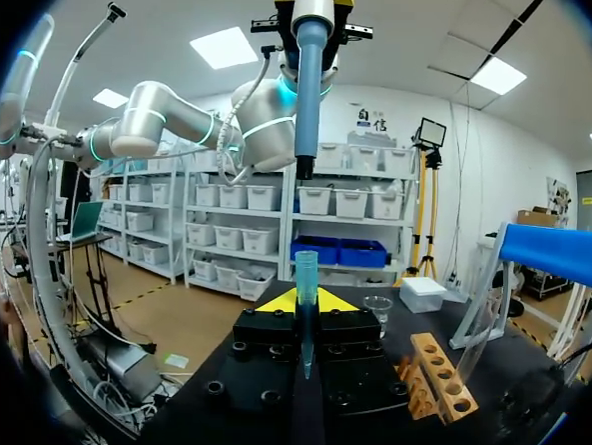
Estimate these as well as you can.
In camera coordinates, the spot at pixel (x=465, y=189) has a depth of 2.0 metres.
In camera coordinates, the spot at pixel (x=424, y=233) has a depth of 2.1 metres.
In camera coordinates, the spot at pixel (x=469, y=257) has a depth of 2.0 metres.
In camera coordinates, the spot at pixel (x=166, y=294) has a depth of 1.9 metres.
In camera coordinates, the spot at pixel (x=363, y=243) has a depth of 2.2 metres.
